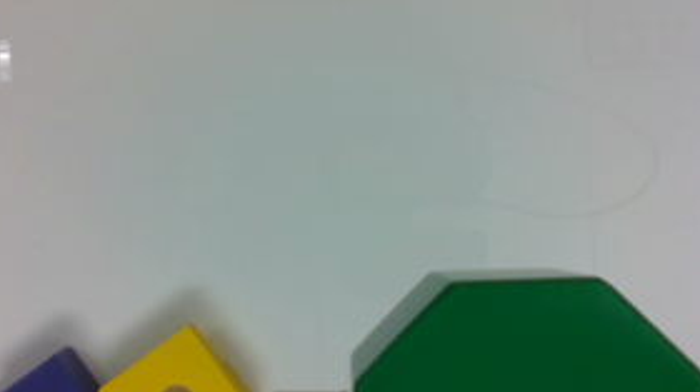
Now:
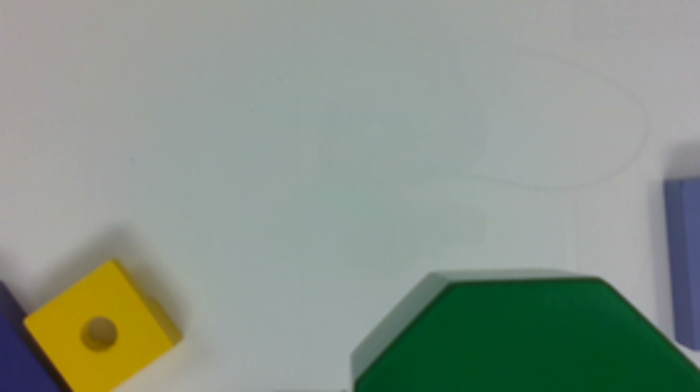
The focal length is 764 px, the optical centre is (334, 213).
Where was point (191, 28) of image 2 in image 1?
[266, 87]
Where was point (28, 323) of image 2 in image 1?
out of view
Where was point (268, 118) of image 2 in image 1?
[346, 177]
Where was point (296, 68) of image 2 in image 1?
[374, 126]
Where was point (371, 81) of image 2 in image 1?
[451, 137]
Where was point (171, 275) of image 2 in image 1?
[246, 340]
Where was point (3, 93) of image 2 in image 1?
[75, 156]
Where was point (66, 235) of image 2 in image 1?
[139, 300]
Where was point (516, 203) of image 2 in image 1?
[604, 261]
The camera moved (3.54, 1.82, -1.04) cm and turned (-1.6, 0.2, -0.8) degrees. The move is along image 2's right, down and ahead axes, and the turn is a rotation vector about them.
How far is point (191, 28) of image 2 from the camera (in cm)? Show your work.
Match in image 1: (266, 87)
Lens distortion: small
With the camera's turn undone = (266, 87) rotated by (1.6, -0.2, 0.8) degrees = (265, 64)
Disparity in x = 265 − 191 = 74 px
Pixels from centre = 265 − 334 = -69 px
Depth = (focal length × move right − pixels from centre × move ahead) / disparity = (764 × 3.54 − (-69) × (-1.04)) / 74 = (2704.56 − 71.76) / 74 = 2632.8 / 74 = 35.6 cm
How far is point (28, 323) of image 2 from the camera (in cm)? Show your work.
Match in image 1: out of view, so can't triangulate
Depth by eye ≈ 35.3 cm
